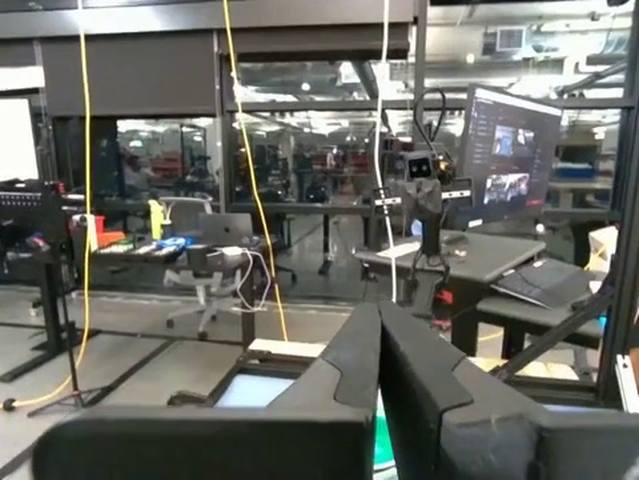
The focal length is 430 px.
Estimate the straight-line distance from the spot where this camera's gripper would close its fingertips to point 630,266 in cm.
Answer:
80.7

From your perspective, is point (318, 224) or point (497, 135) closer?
point (497, 135)

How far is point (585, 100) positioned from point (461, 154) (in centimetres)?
283.0

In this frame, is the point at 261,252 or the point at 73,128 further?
the point at 73,128

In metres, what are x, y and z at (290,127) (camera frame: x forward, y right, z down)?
(3.744, -0.245, -0.970)

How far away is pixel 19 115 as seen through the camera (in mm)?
3641

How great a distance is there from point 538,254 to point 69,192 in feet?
7.497

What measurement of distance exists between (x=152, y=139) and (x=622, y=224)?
3766 millimetres

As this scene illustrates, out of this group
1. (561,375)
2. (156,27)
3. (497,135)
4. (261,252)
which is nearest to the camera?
(561,375)

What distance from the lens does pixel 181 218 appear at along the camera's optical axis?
9.365ft

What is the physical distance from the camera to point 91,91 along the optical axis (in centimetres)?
368.1

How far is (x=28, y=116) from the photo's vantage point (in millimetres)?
3633

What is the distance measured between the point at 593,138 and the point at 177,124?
3.400m

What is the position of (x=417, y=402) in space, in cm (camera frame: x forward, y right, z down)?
(6.9, 1.6, 2.6)

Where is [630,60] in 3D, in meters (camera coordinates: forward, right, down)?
(3.122, 2.320, -1.337)

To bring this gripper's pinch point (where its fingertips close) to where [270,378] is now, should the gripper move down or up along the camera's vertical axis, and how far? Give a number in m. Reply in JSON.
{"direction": "down", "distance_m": 0.269}

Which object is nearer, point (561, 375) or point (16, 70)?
point (561, 375)

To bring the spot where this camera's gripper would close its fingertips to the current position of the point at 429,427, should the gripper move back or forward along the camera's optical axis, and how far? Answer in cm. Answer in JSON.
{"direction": "back", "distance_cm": 4.5}

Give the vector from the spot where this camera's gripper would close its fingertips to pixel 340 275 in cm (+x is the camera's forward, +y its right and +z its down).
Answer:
(380.8, 17.6, 30.1)

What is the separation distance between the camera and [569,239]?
131.04 inches

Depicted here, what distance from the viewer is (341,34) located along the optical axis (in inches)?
131.91

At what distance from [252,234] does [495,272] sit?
167.8 centimetres

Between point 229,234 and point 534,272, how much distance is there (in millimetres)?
1781

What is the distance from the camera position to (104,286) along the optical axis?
4041mm

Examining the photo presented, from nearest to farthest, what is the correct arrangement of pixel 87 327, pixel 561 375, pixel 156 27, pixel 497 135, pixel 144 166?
pixel 561 375 → pixel 497 135 → pixel 87 327 → pixel 156 27 → pixel 144 166

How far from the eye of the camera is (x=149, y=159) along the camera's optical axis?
3847mm

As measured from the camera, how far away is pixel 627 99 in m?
3.156
